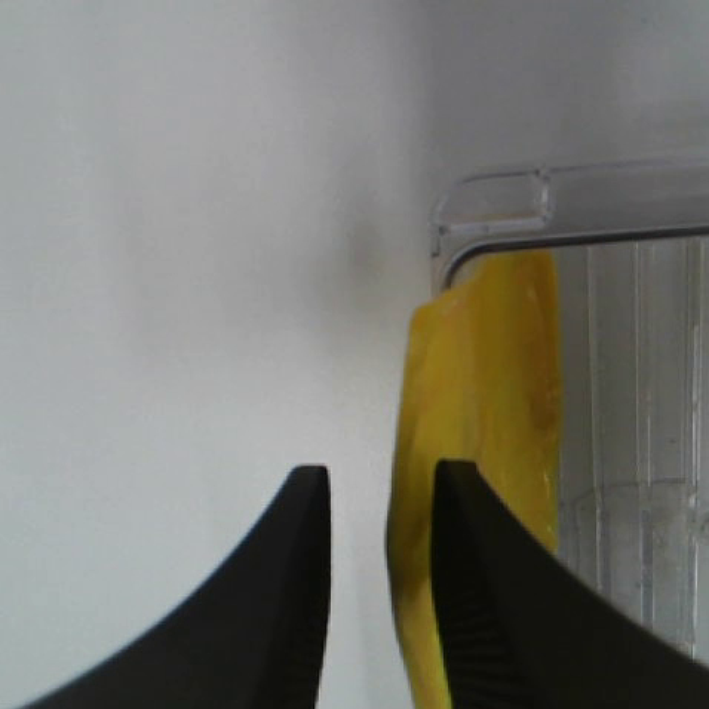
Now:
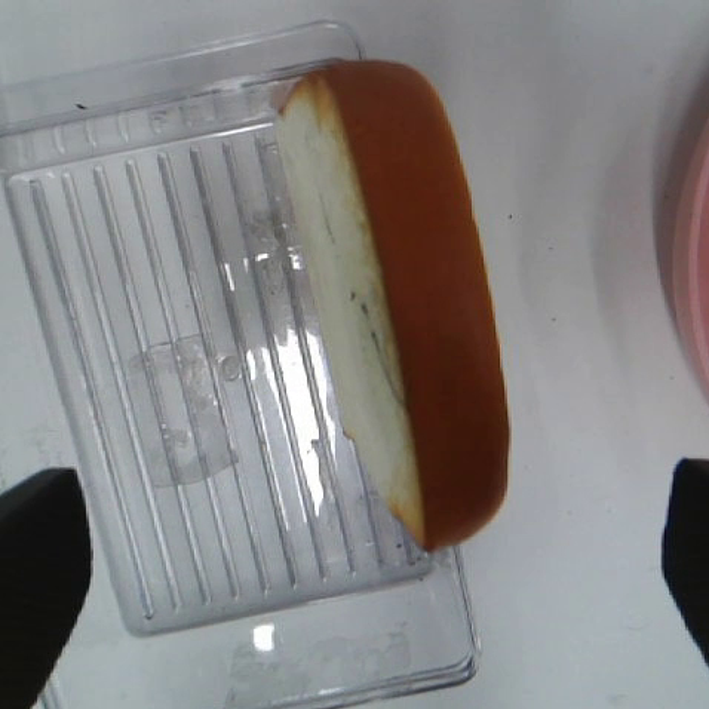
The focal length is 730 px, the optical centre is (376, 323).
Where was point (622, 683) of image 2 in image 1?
out of view
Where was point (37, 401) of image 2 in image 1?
hidden
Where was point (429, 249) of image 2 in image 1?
out of view
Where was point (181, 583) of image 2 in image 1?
out of view
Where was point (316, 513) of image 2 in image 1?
out of view
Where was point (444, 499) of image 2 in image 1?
out of view
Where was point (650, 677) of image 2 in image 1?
out of view
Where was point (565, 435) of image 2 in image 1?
out of view
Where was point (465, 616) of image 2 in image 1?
out of view
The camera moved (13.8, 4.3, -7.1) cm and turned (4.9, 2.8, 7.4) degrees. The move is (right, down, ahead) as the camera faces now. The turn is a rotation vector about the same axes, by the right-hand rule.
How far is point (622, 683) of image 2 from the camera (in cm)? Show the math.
Match in image 1: out of view, so can't triangulate
Depth ≈ 28.3 cm
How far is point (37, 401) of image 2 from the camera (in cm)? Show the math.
Match in image 1: hidden, so can't triangulate
Depth ≈ 26.4 cm
